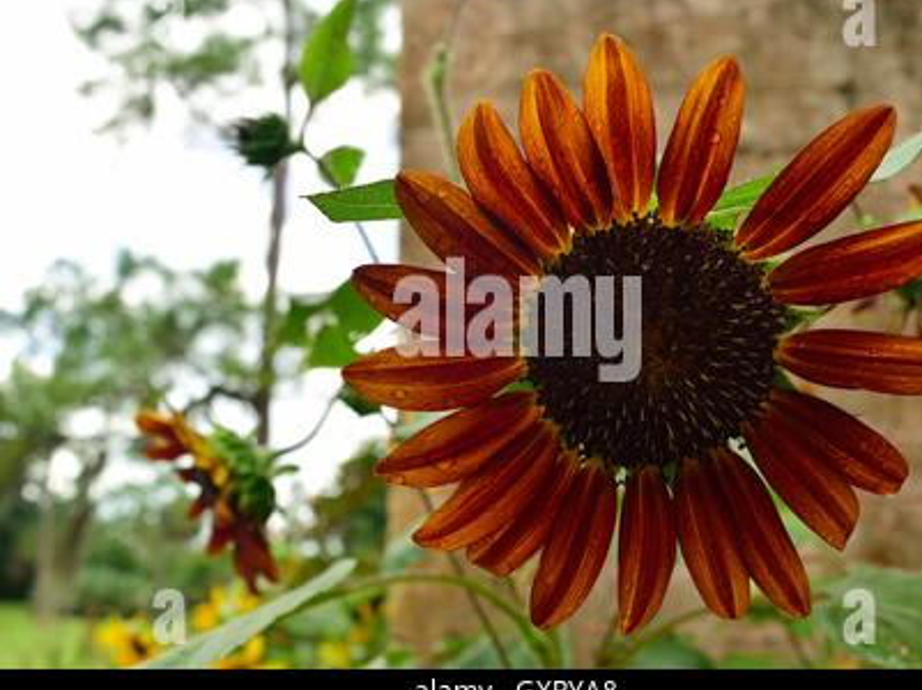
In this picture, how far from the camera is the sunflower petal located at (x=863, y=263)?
33.5 centimeters
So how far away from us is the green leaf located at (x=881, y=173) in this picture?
34.6 centimeters
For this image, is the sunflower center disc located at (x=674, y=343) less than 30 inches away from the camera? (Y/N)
Y
